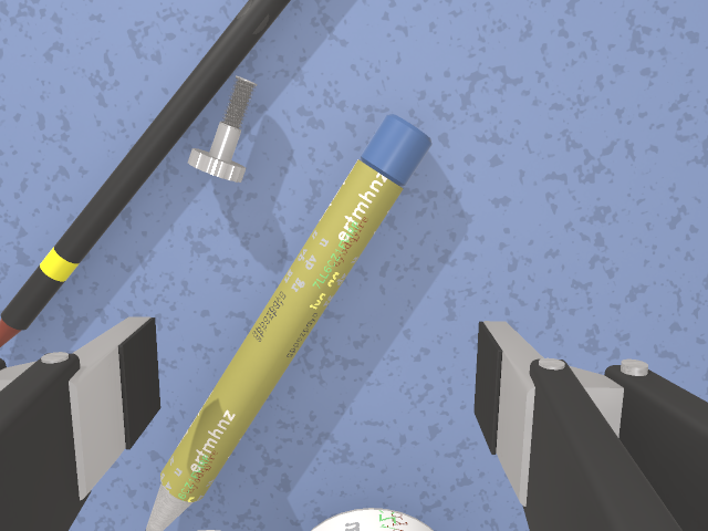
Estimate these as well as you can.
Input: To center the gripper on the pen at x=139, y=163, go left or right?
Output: left
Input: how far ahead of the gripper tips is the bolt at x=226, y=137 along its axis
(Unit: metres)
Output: 0.015 m
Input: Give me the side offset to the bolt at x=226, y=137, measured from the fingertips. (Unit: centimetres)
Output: 2.3 cm to the left
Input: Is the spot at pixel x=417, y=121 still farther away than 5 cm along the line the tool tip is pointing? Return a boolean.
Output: false
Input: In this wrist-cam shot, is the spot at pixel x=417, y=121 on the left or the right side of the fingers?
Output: right
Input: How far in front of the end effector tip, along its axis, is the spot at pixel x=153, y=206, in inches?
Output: 1.0 in
